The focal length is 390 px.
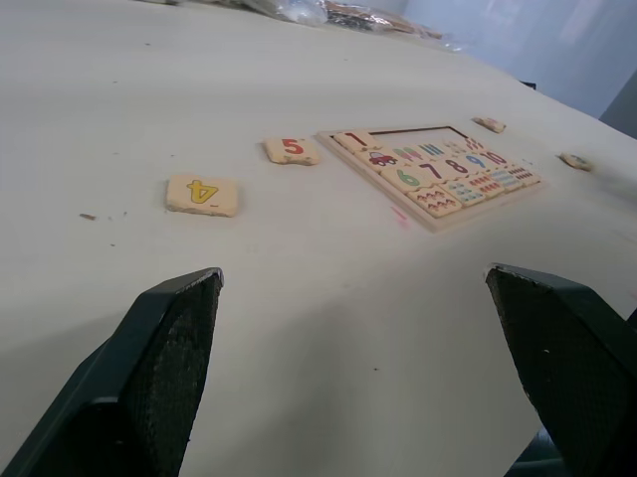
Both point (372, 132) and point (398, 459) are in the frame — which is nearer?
point (398, 459)

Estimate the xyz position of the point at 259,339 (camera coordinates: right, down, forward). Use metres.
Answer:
(-0.022, 0.038, 0.150)

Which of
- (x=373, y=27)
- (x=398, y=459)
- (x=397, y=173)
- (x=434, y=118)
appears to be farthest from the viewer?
(x=373, y=27)

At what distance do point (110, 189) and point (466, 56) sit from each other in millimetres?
883

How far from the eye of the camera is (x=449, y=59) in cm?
78.1

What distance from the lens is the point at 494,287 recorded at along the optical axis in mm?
101

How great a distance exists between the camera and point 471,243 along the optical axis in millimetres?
252

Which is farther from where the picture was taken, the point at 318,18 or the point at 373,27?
the point at 373,27

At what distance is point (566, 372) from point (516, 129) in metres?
0.510

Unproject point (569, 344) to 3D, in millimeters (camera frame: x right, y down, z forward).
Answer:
(45, 19, 70)

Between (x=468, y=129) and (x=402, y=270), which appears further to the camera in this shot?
(x=468, y=129)

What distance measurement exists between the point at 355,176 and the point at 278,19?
0.465 meters

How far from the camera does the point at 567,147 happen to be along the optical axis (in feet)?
1.683

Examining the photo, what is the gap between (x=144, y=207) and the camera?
19.0cm

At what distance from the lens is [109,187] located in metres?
0.193

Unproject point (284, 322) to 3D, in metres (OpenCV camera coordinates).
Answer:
(-0.014, 0.034, 0.160)

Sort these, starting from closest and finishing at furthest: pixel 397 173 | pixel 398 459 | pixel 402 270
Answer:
pixel 398 459, pixel 402 270, pixel 397 173

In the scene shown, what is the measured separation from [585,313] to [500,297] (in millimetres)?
28

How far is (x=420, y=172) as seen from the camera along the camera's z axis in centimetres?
30.6

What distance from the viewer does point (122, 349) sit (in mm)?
60

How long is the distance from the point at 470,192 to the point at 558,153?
10.12 inches

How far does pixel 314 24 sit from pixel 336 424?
2.150 feet

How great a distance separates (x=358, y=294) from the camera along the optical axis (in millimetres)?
185
